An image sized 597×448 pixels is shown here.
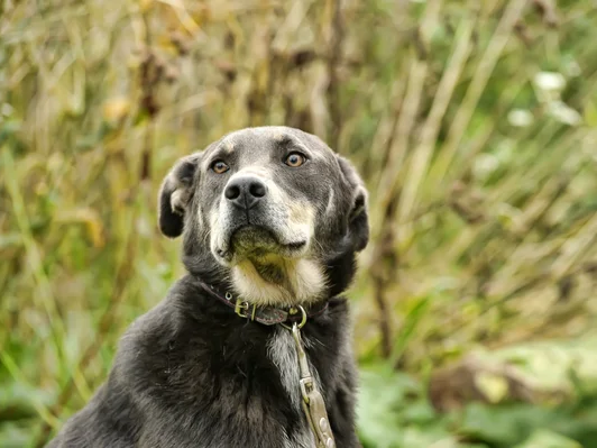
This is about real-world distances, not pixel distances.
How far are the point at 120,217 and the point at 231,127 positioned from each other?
1050mm

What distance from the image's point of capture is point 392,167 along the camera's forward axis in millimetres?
10857

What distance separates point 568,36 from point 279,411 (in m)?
7.68

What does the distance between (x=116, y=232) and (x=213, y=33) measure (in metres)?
2.26

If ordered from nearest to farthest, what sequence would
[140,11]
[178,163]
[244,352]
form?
[244,352] → [178,163] → [140,11]

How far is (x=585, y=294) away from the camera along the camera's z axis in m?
11.1

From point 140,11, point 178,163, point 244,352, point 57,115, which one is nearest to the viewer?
point 244,352

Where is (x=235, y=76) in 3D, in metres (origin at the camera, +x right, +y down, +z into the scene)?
(-0.37, -0.86, 9.27)

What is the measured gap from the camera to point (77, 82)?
31.0ft

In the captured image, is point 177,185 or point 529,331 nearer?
point 177,185

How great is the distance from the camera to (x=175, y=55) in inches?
344

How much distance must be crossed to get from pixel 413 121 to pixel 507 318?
1548mm

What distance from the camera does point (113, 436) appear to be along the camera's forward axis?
17.8 ft

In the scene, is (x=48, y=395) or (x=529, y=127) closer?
(x=48, y=395)

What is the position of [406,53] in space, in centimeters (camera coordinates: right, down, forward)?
(82, -130, 1197)

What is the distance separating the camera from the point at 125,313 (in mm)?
9614

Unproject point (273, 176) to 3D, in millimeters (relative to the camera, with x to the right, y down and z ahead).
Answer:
(-92, -172, 5743)

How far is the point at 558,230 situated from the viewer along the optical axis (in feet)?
38.0

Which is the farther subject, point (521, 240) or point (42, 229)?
point (521, 240)

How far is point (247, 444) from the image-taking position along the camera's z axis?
511 centimetres

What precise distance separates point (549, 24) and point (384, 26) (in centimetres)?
325

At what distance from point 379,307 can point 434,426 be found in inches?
55.9

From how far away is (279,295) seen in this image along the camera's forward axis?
6.04 metres
